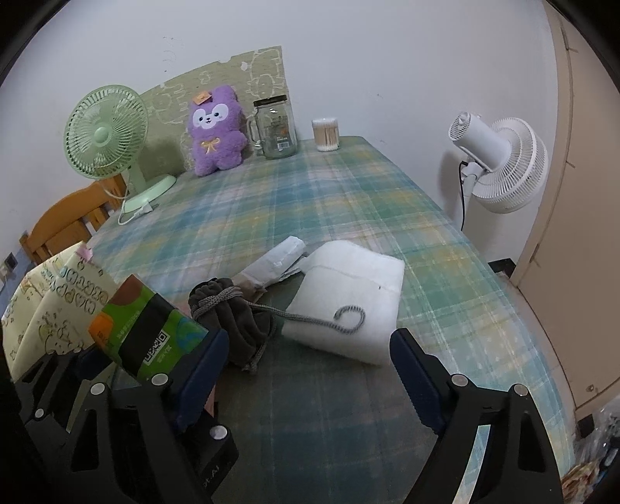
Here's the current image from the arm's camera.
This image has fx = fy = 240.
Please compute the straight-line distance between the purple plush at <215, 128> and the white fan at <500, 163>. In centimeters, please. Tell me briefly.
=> About 68.6 centimeters apart.
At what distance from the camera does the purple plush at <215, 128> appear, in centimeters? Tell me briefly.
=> Roughly 43.9 centimeters from the viewpoint.
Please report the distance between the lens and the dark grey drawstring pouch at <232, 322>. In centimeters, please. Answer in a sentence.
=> The camera is 14.3 centimeters from the dark grey drawstring pouch at <232, 322>.
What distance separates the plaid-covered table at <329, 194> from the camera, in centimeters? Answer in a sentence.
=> Its depth is about 31.6 centimeters.
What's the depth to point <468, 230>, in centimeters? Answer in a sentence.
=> Point <468, 230> sits about 80.7 centimeters away.
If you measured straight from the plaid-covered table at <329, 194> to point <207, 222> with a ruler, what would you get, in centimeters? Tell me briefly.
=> Approximately 17.6 centimeters.
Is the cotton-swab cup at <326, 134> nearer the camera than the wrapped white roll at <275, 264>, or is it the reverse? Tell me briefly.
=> Closer: the wrapped white roll
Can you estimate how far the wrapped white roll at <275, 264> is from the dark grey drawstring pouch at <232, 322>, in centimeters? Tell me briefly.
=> Somewhere around 7.6 centimeters.
